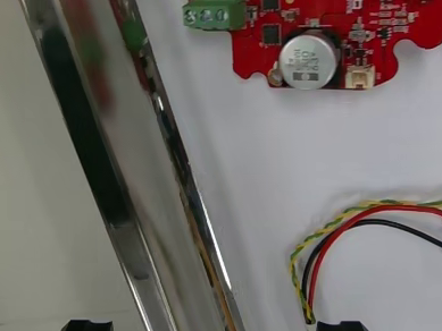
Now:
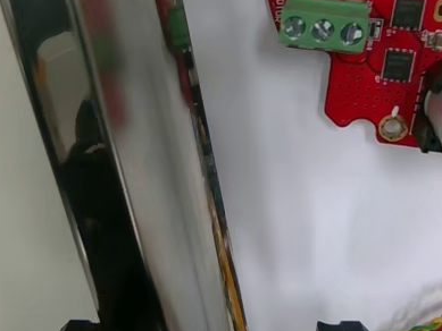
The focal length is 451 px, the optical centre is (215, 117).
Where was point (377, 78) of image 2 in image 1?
[261, 44]
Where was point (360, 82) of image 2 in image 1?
[251, 48]
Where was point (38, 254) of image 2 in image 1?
[72, 185]
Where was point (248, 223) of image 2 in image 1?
[200, 153]
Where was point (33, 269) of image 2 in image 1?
[70, 196]
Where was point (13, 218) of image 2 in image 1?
[55, 160]
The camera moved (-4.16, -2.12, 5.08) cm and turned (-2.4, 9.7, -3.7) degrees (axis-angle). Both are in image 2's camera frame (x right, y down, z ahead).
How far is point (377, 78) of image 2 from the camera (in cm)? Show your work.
Match in image 1: (261, 44)
Lens distortion: small
Without the rotation = (261, 44) rotated by (2.4, -9.7, 3.7) degrees = (190, 25)
Disparity in x = 190 - 377 = -187 px
Pixels from centre = 190 - 215 = -25 px
Depth = (focal length · move right - pixels from centre · move ahead) / disparity = (451 · (-4.16) - (-25) · 5.08) / (-187) = (-1876.16 - (-127)) / (-187) = -1749.16 / (-187) = 9.4 cm
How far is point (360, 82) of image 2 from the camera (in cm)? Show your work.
Match in image 1: (251, 48)
Lens distortion: small
Without the rotation = (251, 48) rotated by (2.4, -9.7, 3.7) degrees = (180, 29)
Disparity in x = 180 - 360 = -180 px
Pixels from centre = 180 - 215 = -35 px
Depth = (focal length · move right - pixels from centre · move ahead) / disparity = (451 · (-4.16) - (-35) · 5.08) / (-180) = (-1876.16 - (-177.8)) / (-180) = -1698.36 / (-180) = 9.4 cm
